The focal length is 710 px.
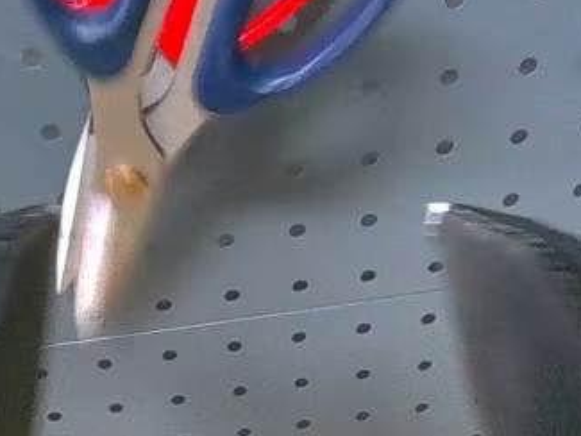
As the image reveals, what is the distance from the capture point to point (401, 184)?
0.789 ft

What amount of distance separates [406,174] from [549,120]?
0.156ft

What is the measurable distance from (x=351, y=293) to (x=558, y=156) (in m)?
0.085

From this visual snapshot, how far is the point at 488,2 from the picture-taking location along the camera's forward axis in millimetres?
208

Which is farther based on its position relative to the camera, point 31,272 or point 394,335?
point 394,335

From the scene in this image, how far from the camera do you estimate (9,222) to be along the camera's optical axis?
89mm

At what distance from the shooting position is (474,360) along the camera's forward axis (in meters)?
0.102

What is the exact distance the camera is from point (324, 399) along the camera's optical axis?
0.980ft

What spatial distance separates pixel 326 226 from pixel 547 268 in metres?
0.162

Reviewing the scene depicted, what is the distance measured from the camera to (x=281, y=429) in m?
0.306

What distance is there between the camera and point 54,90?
0.647 ft

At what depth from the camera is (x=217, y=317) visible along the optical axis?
26.5 cm

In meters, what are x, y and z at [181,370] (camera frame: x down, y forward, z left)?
(0.060, 0.278, 0.043)

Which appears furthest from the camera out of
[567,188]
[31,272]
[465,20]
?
[567,188]

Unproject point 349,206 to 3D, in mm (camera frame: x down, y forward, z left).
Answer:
(-4, 242, -19)

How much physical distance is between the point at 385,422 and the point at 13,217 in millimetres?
249

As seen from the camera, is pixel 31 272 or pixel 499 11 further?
pixel 499 11

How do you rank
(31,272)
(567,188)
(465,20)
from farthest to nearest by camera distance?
(567,188) > (465,20) > (31,272)

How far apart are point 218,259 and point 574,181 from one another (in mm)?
123

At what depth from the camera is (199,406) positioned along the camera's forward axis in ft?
0.957

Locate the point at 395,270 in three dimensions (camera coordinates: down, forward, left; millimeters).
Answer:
(19, 264, -37)

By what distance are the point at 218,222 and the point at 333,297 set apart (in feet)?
0.184
